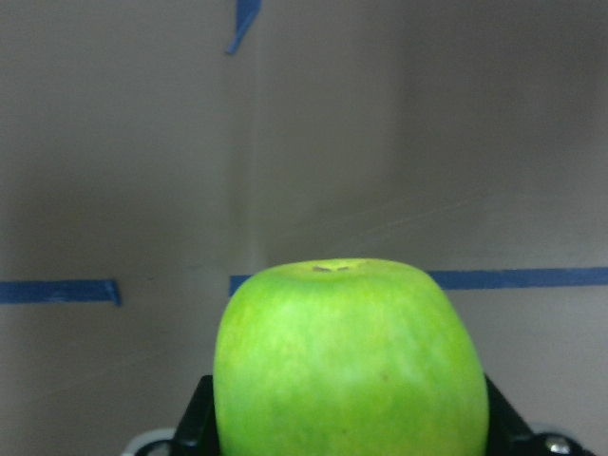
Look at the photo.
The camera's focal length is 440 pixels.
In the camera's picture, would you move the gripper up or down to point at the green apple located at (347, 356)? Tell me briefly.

Move up in the image.

